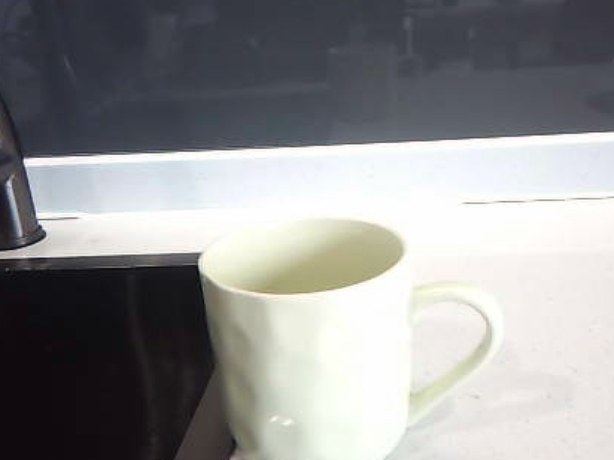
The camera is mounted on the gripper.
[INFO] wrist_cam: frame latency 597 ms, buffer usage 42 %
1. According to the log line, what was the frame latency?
597 ms
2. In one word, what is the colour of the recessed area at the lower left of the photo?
Black
3. Does the camera see the spot at pixel 334,75 from a shorter distance than the spot at pixel 410,264? True or false?
false
4. Give me the depth of the mug located at 310,344. (in centimetres) Reply in plain English.
The estimated depth of the mug located at 310,344 from the camera is 25.3 centimeters.
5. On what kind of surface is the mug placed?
The mug is on a pale countertop beside a sink.
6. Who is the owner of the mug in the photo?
The photo cannot tell.
